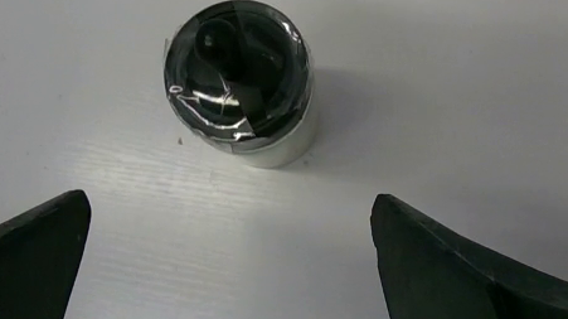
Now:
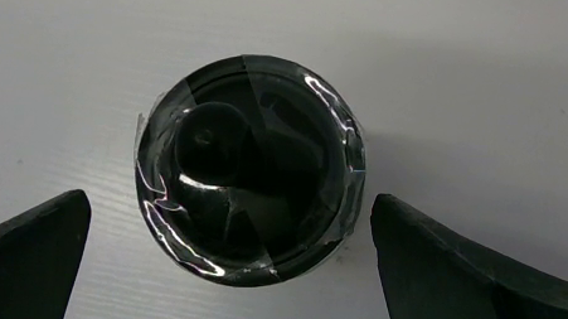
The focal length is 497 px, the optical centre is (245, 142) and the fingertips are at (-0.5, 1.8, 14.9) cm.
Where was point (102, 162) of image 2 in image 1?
[108, 131]
